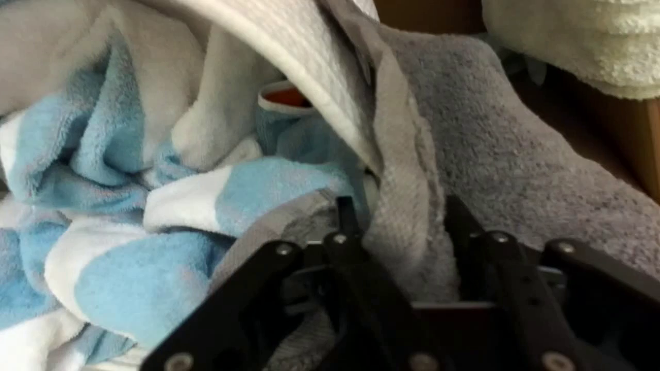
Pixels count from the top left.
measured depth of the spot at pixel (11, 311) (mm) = 288
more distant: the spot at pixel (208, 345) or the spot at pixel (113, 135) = spot at pixel (113, 135)
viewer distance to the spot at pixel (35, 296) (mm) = 292
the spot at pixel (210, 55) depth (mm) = 271
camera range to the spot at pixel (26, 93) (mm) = 269
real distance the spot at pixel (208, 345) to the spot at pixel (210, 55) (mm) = 236
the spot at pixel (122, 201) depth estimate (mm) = 296
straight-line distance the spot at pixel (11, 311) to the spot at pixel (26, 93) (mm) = 165
